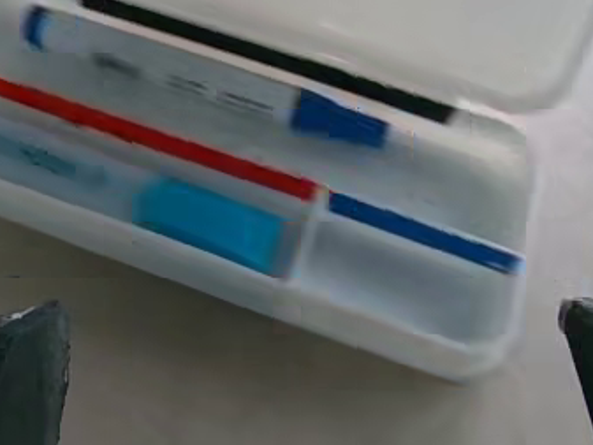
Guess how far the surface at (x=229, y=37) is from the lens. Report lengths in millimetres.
241 millimetres
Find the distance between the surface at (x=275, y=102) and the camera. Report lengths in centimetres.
22.7 centimetres
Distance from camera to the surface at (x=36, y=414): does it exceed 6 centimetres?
Yep
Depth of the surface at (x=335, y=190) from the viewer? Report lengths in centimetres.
21.1 centimetres
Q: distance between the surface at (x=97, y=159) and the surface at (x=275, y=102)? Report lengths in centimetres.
6.1 centimetres
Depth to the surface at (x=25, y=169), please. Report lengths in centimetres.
19.8 centimetres
